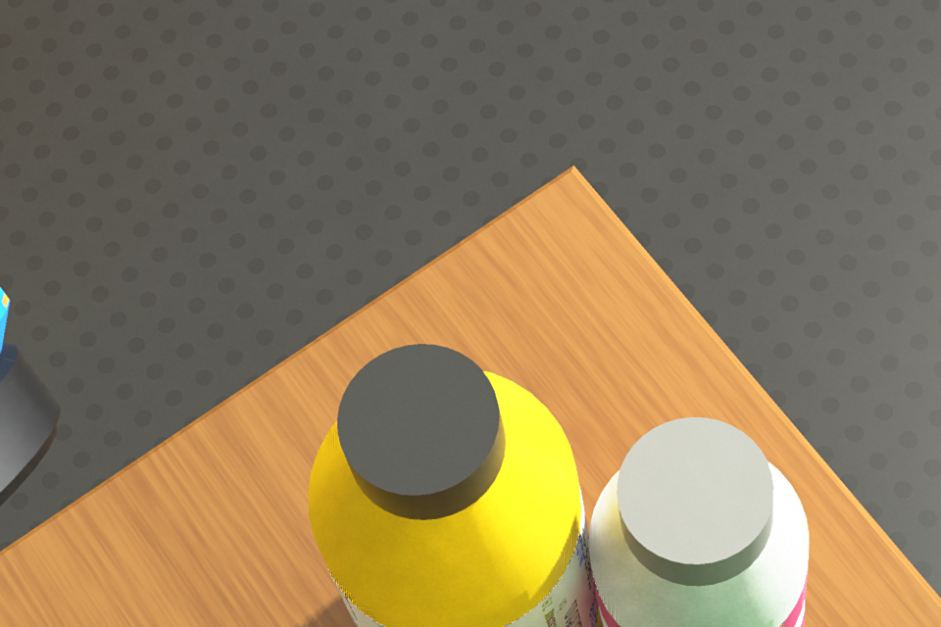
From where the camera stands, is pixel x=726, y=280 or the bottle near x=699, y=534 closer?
The bottle near x=699, y=534.
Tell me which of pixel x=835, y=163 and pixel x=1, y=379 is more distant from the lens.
Pixel x=835, y=163.
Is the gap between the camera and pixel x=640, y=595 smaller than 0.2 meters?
No.
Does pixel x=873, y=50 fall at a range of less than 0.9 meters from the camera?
No.
